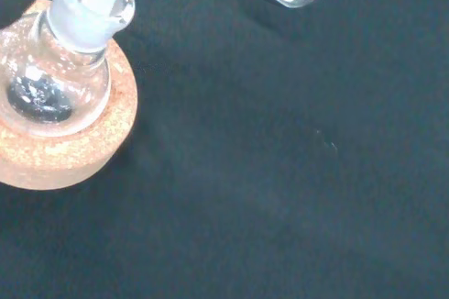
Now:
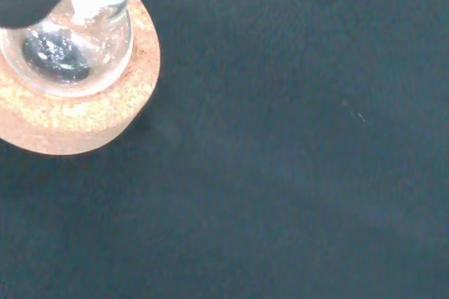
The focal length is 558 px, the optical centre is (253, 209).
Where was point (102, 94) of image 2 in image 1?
[82, 133]
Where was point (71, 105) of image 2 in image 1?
[52, 145]
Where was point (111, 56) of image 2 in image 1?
[91, 98]
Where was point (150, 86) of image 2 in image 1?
[128, 124]
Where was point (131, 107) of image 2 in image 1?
[110, 145]
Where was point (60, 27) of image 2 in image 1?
[42, 73]
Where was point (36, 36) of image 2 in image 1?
[19, 81]
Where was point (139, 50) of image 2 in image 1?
[117, 92]
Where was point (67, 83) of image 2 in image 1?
[49, 123]
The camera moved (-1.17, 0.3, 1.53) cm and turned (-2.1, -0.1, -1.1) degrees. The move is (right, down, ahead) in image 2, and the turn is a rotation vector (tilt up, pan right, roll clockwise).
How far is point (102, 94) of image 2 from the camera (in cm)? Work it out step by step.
Match in image 1: (82, 133)
Lens distortion: small
Without the rotation = (82, 133) rotated by (2.1, 0.1, 1.1) degrees = (84, 109)
Disparity in x = 84 - 102 = -18 px
Pixels from centre = 84 - 253 = -169 px
Depth = (focal length × move right - pixels from centre × move ahead) / disparity = (558 × (-1.17) - (-169) × 1.53) / (-18) = (-652.86 - (-258.57)) / (-18) = -394.29 / (-18) = 21.9 cm
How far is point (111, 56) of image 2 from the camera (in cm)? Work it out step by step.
Match in image 1: (91, 98)
Lens distortion: small
Without the rotation = (91, 98) rotated by (2.1, 0.1, 1.1) degrees = (93, 74)
Disparity in x = 93 - 111 = -18 px
Pixels from centre = 93 - 253 = -160 px
Depth = (focal length × move right - pixels from centre × move ahead) / disparity = (558 × (-1.17) - (-160) × 1.53) / (-18) = (-652.86 - (-244.8)) / (-18) = -408.06 / (-18) = 22.7 cm
